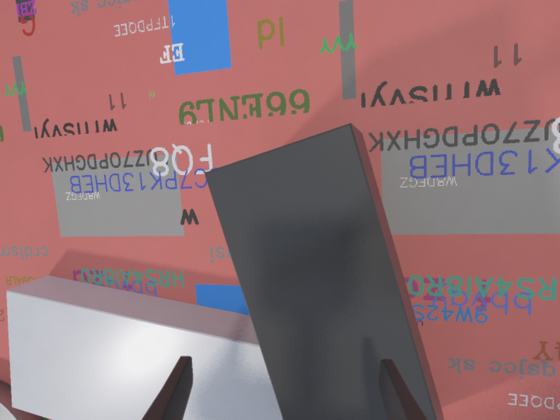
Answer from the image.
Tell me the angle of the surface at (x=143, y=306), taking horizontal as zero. 90°
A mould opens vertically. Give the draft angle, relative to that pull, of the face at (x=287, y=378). 90°
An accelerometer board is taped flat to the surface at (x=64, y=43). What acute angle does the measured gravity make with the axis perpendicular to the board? 0°
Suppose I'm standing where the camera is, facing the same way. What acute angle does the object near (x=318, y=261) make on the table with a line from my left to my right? 72°
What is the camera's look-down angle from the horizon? 73°
